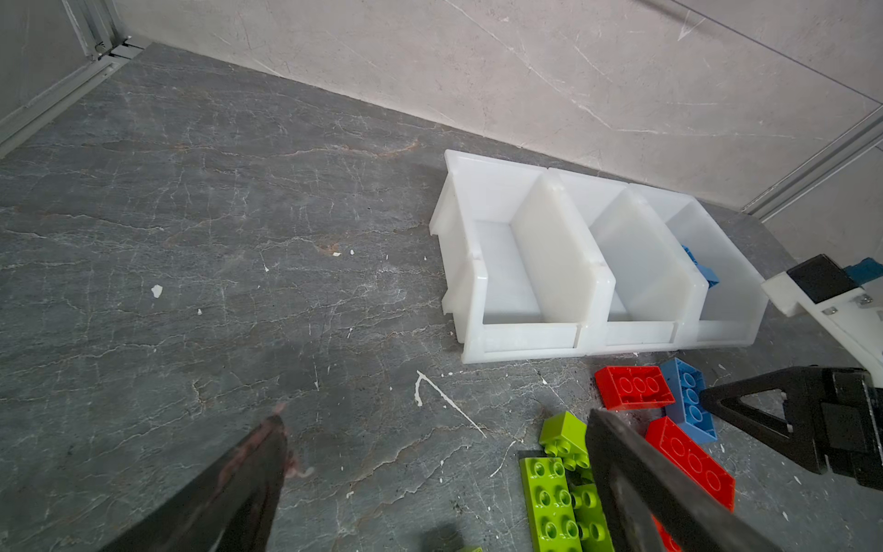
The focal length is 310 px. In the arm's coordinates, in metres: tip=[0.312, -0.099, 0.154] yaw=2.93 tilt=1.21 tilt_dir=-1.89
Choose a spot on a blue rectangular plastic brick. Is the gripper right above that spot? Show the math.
Blue rectangular plastic brick: pixel (685, 380)
Where the gripper would land: (375, 502)
Offset right in the image ≈ 0.284 m
Offset up in the image ≈ 0.093 m
Image right, in the arm's axes = (cos(yaw), sin(yaw)) = (cos(2.93), sin(2.93)) = (-0.978, 0.210)
Image up, in the arm's axes = (-sin(yaw), cos(yaw)) = (-0.210, -0.978)
Move = offset right · image right + offset up · image up = 0.284 · (-0.978, 0.210) + 0.093 · (-0.210, -0.978) = (-0.297, -0.031) m
New position = tip + move = (0.312, -0.099) + (-0.297, -0.031) = (0.015, -0.130) m
Length of the move = √((-0.297)² + (-0.031)²) = 0.299 m
Lined up (within 0.02 m)? 0.299 ≥ 0.02, so no
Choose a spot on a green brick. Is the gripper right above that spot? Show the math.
Green brick: pixel (547, 495)
Where the gripper would land: (375, 502)
Offset right in the image ≈ 0.118 m
Offset up in the image ≈ 0.005 m
Image right, in the arm's axes = (cos(yaw), sin(yaw)) = (cos(2.93), sin(2.93)) = (-0.978, 0.210)
Image up, in the arm's axes = (-sin(yaw), cos(yaw)) = (-0.210, -0.978)
Move = offset right · image right + offset up · image up = 0.118 · (-0.978, 0.210) + 0.005 · (-0.210, -0.978) = (-0.116, 0.020) m
New position = tip + move = (0.312, -0.099) + (-0.116, 0.020) = (0.196, -0.079) m
Length of the move = √((-0.116)² + 0.020²) = 0.118 m
Lined up (within 0.02 m)? 0.118 ≥ 0.02, so no
